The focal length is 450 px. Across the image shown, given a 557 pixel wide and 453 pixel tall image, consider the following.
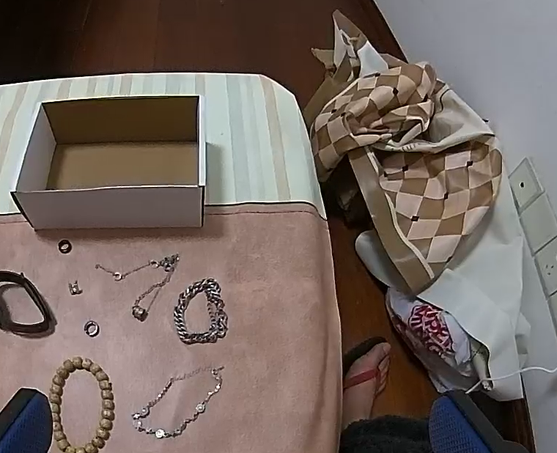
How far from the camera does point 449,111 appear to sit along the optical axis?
0.933 meters

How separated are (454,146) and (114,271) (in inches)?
27.33

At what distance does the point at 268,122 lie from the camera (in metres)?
0.537

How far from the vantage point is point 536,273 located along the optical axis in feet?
2.578

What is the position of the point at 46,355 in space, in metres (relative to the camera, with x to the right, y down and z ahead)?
(-0.211, 0.116, 0.362)

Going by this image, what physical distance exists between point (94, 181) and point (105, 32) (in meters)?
1.076

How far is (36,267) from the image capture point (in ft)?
1.328

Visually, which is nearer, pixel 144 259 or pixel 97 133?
pixel 144 259

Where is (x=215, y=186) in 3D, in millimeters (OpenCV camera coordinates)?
(-68, -44, 485)

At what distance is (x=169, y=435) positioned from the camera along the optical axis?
345 mm

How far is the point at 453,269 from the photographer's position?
80.9 cm

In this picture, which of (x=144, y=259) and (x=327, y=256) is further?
(x=327, y=256)

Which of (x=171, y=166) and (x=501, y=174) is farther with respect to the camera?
(x=501, y=174)

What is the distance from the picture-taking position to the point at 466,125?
82.7 centimetres

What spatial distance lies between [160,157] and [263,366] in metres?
0.256

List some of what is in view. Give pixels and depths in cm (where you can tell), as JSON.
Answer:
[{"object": "chunky silver chain bracelet", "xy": [202, 310]}, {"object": "empty white cardboard box", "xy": [116, 206], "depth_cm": 40.8}, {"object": "black band", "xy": [17, 312]}, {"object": "wooden bead bracelet", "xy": [83, 409]}, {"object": "red sandal", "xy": [358, 377], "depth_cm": 80.5}, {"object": "tiny charm", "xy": [76, 288], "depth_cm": 39.8}]

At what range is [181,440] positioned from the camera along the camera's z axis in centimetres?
34.6

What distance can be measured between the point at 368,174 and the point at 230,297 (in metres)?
0.497
